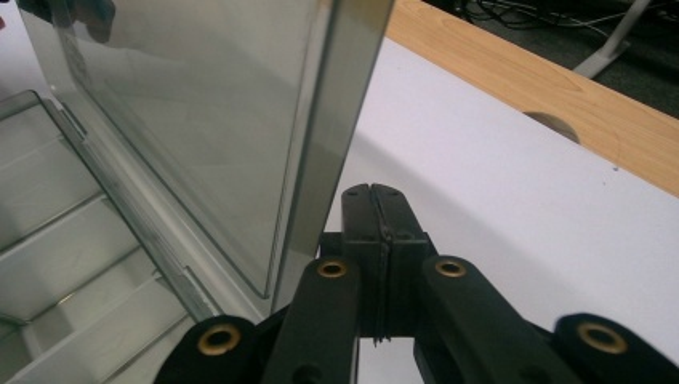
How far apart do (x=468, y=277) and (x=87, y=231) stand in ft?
0.52

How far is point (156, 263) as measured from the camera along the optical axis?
13.1 centimetres

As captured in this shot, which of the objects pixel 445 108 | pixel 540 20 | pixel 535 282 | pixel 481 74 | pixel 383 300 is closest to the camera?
pixel 383 300

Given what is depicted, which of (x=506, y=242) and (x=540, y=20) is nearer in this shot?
(x=506, y=242)

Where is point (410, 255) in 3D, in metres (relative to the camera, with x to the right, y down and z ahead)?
(0.016, 0.014, 0.079)

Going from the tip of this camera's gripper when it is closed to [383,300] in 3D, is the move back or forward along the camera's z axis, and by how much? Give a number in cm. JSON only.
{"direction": "back", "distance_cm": 3.2}

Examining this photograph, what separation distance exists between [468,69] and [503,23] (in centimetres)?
142.2

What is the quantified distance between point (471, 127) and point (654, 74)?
1.52 metres

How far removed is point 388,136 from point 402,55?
8.7 cm

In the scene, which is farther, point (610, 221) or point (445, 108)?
point (445, 108)

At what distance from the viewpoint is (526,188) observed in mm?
199

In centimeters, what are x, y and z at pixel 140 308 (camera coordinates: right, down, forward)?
(-7.6, 4.5, 13.3)

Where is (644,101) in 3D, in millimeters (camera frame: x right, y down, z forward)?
(1039, -307, 1175)

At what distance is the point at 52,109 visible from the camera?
0.18 meters

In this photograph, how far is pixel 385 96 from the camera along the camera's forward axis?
0.24 metres

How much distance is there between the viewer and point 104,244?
16.3 centimetres

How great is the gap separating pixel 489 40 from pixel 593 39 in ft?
4.79

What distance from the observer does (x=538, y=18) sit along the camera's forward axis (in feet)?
4.75

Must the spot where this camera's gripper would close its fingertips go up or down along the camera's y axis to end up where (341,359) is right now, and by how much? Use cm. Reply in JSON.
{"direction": "down", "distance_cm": 1.8}

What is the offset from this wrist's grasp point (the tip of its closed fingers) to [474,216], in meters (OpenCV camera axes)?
(0.065, 0.007, 0.077)

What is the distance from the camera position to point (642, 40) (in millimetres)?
1351

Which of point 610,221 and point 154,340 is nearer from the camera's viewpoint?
point 154,340

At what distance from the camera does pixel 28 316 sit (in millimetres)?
156

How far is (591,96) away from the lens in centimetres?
26.9

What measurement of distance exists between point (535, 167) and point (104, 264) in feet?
0.79

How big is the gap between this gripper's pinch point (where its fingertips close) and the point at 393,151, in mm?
111

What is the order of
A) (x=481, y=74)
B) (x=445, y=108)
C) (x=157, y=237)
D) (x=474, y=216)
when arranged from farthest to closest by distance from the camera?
(x=481, y=74) → (x=445, y=108) → (x=474, y=216) → (x=157, y=237)
